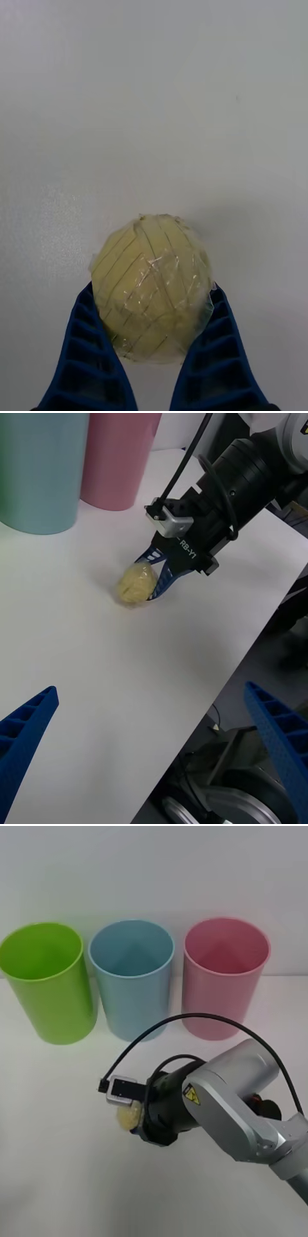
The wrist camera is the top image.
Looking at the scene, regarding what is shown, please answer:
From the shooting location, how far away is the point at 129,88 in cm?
17.5

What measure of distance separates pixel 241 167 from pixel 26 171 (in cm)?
14.2

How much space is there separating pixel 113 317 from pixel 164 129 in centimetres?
12.3

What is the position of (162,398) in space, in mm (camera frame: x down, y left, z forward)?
(111, -6, 145)

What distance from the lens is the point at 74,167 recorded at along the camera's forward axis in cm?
16.3

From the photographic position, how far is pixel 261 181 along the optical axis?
172 mm

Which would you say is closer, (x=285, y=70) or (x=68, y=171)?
(x=68, y=171)

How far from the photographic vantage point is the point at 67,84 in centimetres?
17.2

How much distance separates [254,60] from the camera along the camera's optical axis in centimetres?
18.7

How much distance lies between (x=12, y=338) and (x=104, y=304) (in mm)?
83

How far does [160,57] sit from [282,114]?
0.098 m

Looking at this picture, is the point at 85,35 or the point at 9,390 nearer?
the point at 9,390

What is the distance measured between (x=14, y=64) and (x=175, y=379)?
0.229 m

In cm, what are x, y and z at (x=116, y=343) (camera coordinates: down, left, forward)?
(5.6, 1.4, 10.4)

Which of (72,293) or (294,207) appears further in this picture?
(294,207)

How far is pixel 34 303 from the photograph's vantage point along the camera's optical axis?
0.148m

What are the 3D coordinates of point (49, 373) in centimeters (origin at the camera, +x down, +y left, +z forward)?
(9.5, 5.9, 14.3)

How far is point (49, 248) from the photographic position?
0.505 ft

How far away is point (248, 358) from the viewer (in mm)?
153

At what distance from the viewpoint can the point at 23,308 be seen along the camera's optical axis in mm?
147
